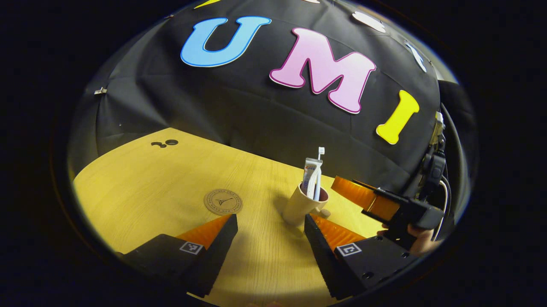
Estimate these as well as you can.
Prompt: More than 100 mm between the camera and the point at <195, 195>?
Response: Yes

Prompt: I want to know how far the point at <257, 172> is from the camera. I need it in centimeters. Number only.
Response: 46.3

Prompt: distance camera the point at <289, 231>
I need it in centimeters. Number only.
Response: 26.0

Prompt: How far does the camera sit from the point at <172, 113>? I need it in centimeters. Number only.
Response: 48.2

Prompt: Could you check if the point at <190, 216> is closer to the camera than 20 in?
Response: Yes

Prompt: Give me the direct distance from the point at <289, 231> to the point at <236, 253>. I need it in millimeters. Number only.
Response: 133

